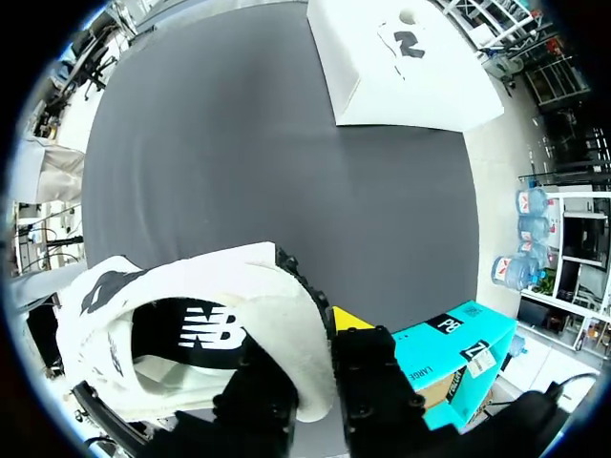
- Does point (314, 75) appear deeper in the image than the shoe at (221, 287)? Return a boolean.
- true
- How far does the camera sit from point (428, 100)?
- roughly 0.205 m
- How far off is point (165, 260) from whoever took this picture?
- roughly 0.277 m
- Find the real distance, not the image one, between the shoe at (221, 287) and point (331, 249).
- roughly 0.245 m
